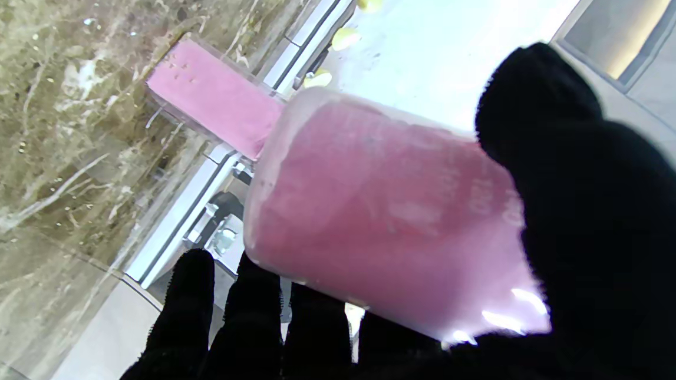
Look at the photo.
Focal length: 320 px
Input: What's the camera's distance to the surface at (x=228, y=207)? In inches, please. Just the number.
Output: 20.5
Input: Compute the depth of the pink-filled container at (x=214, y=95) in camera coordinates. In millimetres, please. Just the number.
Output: 238
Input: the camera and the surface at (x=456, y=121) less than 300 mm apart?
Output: no
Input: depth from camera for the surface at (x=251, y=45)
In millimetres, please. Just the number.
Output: 375
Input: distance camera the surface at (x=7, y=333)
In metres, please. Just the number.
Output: 0.268
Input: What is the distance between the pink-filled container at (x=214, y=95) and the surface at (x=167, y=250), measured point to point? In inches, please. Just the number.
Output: 14.7
